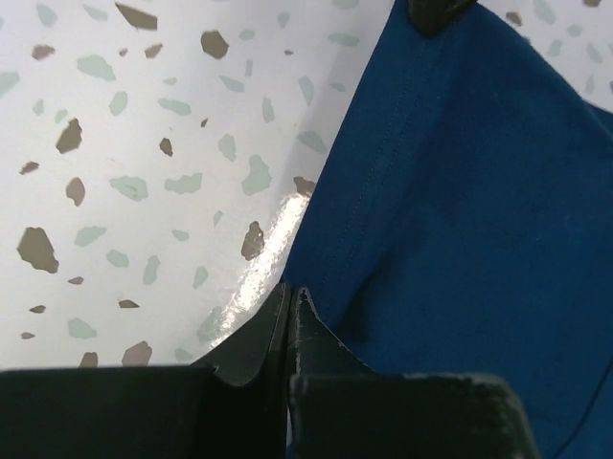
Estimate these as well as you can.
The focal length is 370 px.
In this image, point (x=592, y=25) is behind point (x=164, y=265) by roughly seven centimetres.
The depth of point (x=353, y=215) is sixteen centimetres.
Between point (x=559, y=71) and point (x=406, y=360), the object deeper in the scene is point (x=559, y=71).
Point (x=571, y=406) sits eighteen centimetres from the camera.
